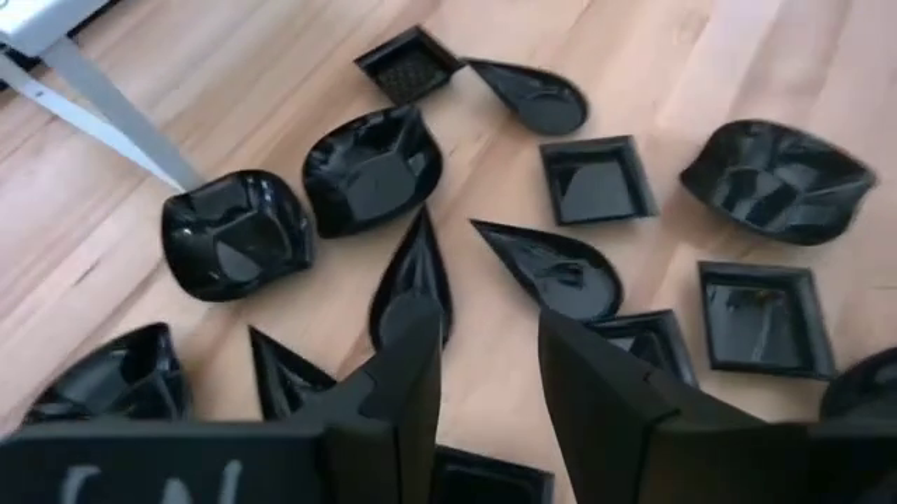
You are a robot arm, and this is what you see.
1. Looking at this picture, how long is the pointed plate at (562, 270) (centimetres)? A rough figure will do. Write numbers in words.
Eight centimetres.
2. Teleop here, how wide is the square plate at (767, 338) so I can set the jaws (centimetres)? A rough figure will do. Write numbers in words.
Six centimetres.
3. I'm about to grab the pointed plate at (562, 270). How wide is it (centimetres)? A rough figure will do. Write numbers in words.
Four centimetres.
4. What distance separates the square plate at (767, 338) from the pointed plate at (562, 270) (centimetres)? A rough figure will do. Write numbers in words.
Twelve centimetres.
